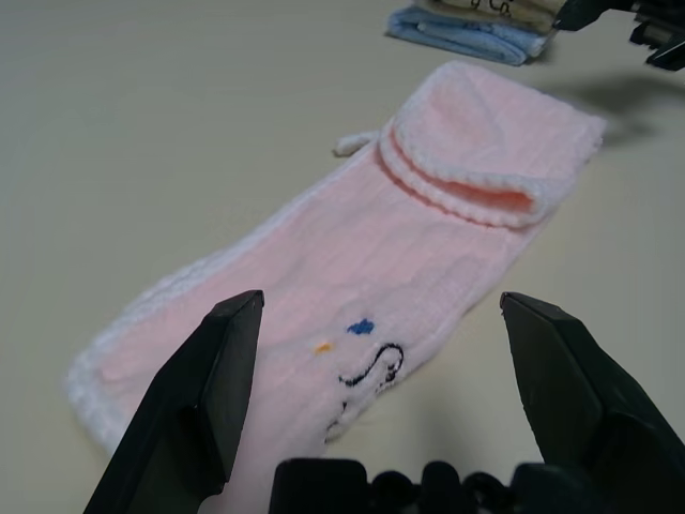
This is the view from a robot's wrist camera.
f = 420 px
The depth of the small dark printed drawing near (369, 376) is seventeen centimetres.
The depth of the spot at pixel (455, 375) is eighteen centimetres.
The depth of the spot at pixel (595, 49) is forty-nine centimetres.
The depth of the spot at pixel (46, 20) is fifty-one centimetres.
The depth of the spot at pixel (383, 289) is twenty centimetres.
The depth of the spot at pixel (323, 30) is fifty-two centimetres.
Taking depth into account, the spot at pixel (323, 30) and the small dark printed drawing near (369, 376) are forty-eight centimetres apart.
